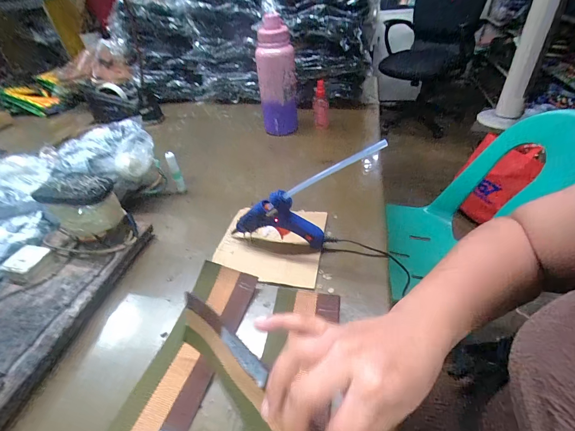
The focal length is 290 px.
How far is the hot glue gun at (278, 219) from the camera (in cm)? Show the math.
Edge pixels: (236, 223), (324, 239)
Real size ≈ 13.2 cm
Size in the image = √((324 - 236)² + (239 - 223)²) = 89 px
Distance = focal length × real size / size in the image = 290 × 13.2 / 89 = 43.0 cm
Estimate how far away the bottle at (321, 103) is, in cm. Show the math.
Edge pixels: (321, 79), (321, 128)
Real size ≈ 12.2 cm
Size in the image = 128 - 79 = 49 px
Distance = focal length × real size / size in the image = 290 × 12.2 / 49 = 72.2 cm
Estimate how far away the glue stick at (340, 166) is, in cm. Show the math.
Edge pixels: (283, 196), (387, 142)
Real size ≈ 14.3 cm
Size in the image = √((387 - 283)² + (196 - 142)²) = 117 px
Distance = focal length × real size / size in the image = 290 × 14.3 / 117 = 35.4 cm
